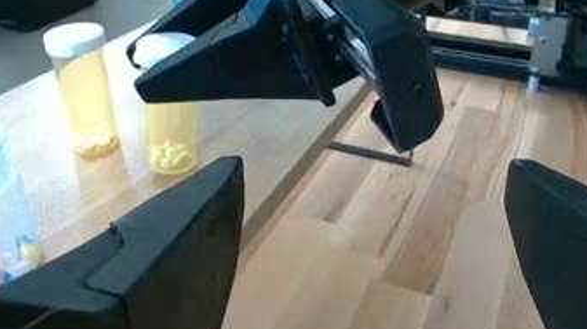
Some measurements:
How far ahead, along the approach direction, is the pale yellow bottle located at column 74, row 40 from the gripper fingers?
6.1 in
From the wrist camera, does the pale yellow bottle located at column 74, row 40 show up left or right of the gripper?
Left
